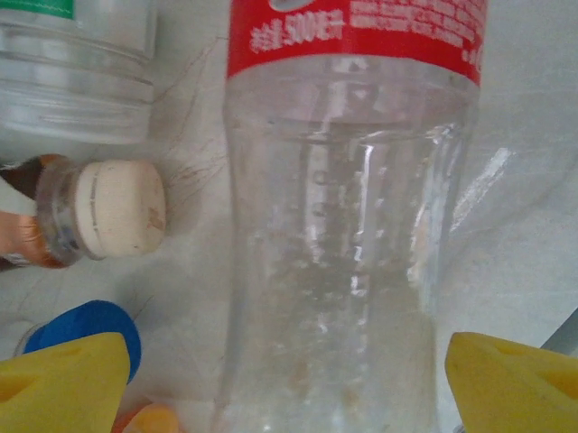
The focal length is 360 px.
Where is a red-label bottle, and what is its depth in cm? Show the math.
Position in the image: (352, 253)
Opposite edges: (233, 212), (450, 219)
Size in the image = sqrt((450 - 233)^2 + (219 - 212)^2) = 217 px
Physical size: about 7.8 cm
Distance from the camera = focal length * physical size / size in the image = 360 * 7.8 / 217 = 12.9 cm
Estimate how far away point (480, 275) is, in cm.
12.7
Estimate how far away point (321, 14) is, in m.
0.063
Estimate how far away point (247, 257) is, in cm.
13.2
